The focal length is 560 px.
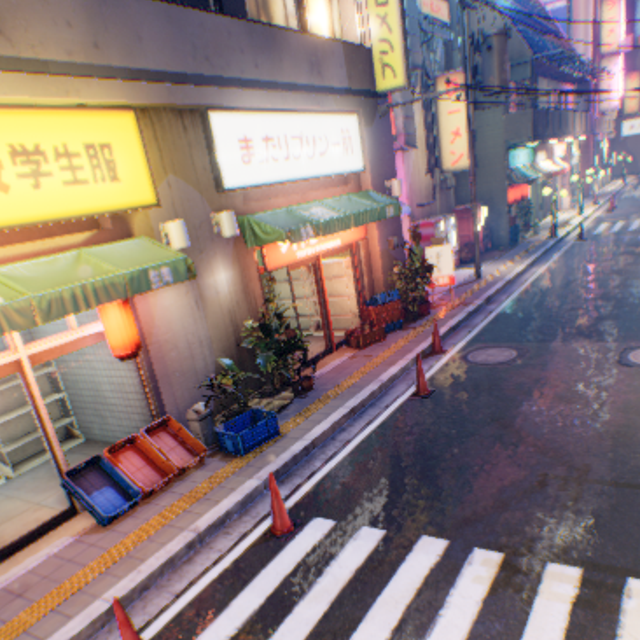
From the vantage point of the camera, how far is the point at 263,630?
525cm

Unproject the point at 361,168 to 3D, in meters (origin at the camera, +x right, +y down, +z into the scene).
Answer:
(1.06, -3.64, 14.89)

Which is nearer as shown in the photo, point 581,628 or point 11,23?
point 581,628

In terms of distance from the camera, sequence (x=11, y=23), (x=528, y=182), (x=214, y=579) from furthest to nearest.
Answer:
(x=528, y=182) > (x=11, y=23) > (x=214, y=579)

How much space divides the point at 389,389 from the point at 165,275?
17.2 feet

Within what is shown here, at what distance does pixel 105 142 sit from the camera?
338 inches

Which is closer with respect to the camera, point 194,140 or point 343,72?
point 194,140

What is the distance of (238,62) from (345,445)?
7.05 m

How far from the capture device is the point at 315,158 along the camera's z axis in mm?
13152

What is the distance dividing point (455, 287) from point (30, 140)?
14451 mm

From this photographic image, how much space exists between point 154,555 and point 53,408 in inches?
212

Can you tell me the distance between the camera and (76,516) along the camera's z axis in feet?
25.8

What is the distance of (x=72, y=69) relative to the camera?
8.11m

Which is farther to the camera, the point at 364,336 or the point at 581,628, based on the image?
the point at 364,336

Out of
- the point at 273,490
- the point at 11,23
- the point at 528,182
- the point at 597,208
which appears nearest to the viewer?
the point at 273,490

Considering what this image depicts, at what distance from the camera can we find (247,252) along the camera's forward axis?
11.3 m

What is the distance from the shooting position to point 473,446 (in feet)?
27.5

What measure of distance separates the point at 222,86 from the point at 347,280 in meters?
6.32

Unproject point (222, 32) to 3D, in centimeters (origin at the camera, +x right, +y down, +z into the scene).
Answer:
(-164, -476, 1062)

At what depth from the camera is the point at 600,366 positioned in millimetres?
10784

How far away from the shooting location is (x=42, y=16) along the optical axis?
7820 mm

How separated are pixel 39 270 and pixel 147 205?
2266mm

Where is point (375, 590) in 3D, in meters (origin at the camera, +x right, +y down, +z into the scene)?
(0.59, 2.90, 5.57)
